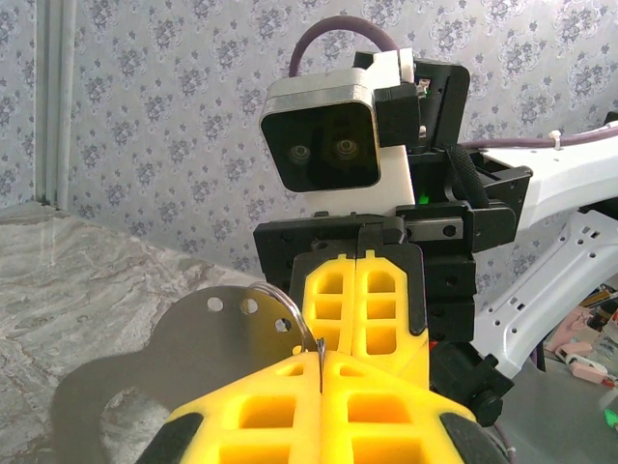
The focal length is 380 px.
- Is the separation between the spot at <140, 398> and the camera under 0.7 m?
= yes
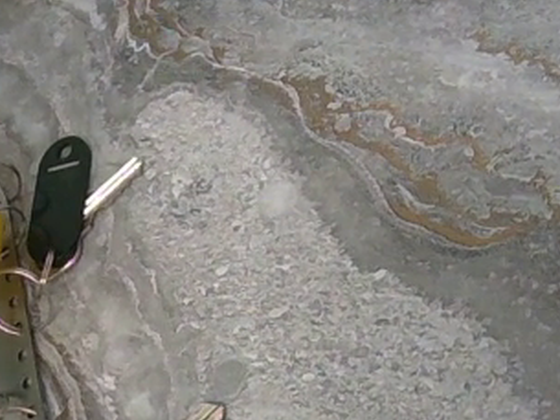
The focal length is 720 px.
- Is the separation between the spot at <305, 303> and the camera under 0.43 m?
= yes
